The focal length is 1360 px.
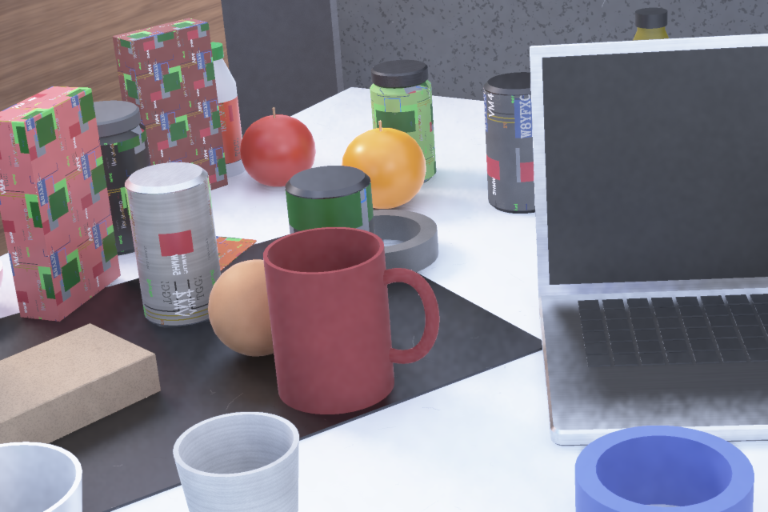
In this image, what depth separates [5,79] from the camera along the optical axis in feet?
5.024

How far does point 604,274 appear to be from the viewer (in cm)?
107.7

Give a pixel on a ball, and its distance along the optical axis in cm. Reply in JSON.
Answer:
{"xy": [242, 309], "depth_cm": 100.0}

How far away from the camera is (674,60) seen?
104.3 centimetres

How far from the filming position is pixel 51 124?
3.588 feet

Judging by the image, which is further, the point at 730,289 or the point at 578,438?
the point at 730,289

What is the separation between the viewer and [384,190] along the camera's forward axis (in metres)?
1.286

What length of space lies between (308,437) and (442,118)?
72.9 cm

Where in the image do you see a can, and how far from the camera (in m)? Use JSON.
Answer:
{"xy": [174, 242], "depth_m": 1.066}

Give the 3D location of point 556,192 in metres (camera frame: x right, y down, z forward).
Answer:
(0.136, -0.050, 1.068)

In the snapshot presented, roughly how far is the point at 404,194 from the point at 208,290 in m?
0.271

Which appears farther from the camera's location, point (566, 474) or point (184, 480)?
point (566, 474)

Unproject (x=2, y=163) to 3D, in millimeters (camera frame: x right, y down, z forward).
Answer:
(-305, -74, 1084)

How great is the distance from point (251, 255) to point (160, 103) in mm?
212

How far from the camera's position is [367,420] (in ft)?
3.097

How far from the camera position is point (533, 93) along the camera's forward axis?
41.59 inches

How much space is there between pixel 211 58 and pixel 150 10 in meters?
0.384

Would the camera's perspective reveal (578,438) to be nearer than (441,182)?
Yes

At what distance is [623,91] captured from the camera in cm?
105.0
